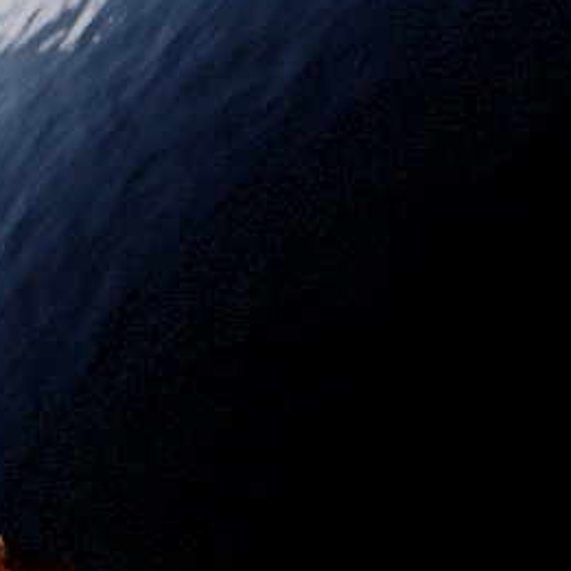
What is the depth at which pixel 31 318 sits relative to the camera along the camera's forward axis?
51.0m

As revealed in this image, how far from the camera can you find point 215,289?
40298 mm

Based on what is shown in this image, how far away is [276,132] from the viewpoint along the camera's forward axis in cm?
4496

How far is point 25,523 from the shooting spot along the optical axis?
3957cm

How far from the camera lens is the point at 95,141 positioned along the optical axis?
60.5 m

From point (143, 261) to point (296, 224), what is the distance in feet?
40.3

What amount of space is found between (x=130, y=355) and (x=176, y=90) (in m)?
24.5

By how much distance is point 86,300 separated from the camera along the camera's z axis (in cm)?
4791

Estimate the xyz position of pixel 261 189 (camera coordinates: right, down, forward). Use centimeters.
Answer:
(-129, -596, 4276)

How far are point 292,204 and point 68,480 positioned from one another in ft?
63.3

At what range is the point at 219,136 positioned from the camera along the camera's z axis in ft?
160

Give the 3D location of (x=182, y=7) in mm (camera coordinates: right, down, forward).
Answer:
(-9161, -25699, 65017)

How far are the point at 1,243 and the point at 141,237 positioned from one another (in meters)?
18.5

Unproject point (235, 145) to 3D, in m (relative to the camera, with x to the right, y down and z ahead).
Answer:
(-3.16, -9.48, 47.11)

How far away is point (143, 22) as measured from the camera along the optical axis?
225 feet

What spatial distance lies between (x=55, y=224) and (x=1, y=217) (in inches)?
383

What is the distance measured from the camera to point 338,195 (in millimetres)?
38162

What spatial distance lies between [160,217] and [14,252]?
660 inches
